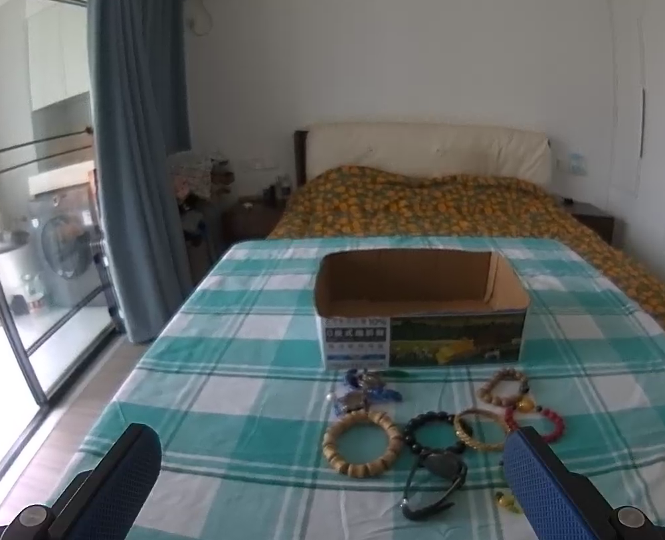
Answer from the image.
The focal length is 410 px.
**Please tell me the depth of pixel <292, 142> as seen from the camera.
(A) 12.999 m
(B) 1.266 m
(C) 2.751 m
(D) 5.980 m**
C

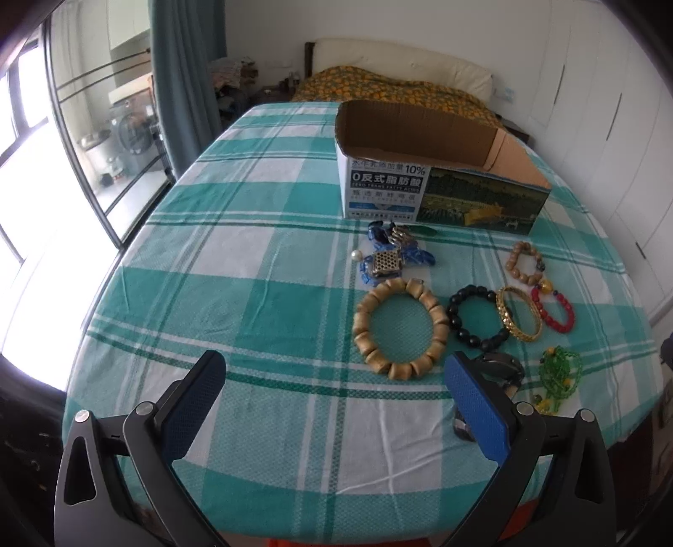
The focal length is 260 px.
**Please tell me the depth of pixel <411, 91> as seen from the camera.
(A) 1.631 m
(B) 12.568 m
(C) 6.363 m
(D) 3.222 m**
A

